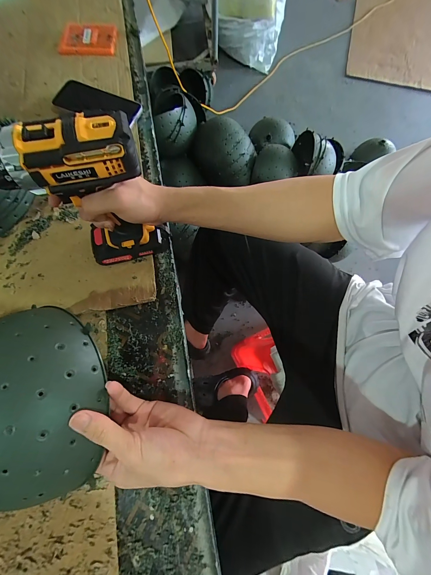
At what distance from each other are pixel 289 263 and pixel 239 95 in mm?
1851

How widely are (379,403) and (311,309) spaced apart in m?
0.184

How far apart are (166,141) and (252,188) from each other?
2.411 ft

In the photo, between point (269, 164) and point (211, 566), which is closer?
point (211, 566)

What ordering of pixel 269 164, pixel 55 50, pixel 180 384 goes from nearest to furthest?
pixel 180 384, pixel 55 50, pixel 269 164

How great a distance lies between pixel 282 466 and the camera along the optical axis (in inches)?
9.99

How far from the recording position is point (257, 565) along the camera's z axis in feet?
1.263

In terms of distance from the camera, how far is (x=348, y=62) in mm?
1500

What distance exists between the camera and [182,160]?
100.4cm

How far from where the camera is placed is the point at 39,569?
11.55 inches

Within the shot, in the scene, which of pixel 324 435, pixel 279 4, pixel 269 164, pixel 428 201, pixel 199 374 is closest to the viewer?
pixel 428 201

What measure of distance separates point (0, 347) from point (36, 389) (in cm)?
5.4

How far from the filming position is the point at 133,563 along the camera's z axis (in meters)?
0.299

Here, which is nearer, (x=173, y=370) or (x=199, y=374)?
(x=173, y=370)

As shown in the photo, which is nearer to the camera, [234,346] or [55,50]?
[55,50]

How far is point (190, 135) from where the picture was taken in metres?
0.919

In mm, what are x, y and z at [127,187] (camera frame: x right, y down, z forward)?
(-103, -117, 291)

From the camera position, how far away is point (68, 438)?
0.221m

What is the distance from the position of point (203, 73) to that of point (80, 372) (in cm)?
209.5

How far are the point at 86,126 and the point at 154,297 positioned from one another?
23.0cm

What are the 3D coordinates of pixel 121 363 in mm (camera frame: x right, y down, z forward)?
(-139, 111, 366)

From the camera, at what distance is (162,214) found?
32.5 cm

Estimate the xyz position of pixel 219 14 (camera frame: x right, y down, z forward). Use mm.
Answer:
(32, -1977, 1809)
